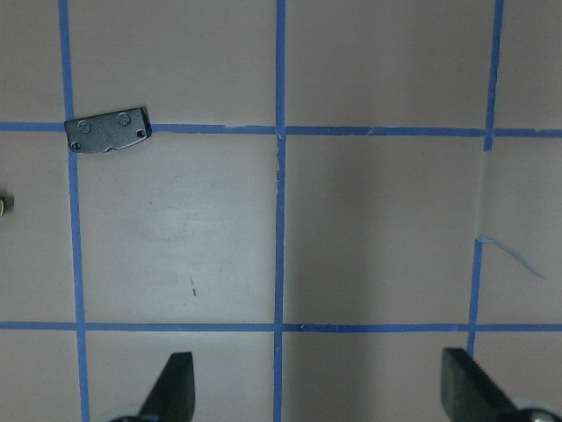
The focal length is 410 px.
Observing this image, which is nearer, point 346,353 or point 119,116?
point 119,116

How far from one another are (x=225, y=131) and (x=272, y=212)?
0.108 metres

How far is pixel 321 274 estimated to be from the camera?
49.3 cm

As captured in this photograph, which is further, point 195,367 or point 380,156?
point 195,367

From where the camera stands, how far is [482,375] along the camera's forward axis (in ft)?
0.403

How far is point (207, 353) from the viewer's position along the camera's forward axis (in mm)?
505

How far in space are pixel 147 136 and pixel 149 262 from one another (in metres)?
0.148

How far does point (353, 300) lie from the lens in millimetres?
498

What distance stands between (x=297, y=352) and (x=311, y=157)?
241 mm

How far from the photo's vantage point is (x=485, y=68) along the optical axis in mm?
462

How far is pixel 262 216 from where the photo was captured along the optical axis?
1.579ft

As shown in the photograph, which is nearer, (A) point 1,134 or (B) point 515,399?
(A) point 1,134

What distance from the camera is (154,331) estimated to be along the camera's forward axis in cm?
49.9

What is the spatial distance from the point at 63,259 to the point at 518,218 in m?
0.545

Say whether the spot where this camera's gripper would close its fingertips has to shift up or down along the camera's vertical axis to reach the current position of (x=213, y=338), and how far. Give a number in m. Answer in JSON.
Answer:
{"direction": "down", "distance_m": 0.098}

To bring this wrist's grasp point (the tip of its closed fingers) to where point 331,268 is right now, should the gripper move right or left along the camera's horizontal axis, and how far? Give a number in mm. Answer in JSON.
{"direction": "right", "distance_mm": 46}

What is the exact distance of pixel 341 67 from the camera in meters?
0.459

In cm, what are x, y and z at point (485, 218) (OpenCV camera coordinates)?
(24.1, 0.7, 48.7)

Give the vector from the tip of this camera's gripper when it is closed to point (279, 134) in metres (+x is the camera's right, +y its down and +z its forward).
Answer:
(-0.017, -0.148, 0.308)

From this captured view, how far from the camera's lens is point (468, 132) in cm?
47.2

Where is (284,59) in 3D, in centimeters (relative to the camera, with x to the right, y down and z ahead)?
(0.2, -17.2, 45.7)

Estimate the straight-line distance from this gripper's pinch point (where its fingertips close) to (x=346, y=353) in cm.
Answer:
37.3

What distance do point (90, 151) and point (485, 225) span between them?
1.534 ft

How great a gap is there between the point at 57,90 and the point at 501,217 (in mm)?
536

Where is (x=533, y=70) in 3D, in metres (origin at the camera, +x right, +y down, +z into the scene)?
(0.286, -0.162, 0.463)
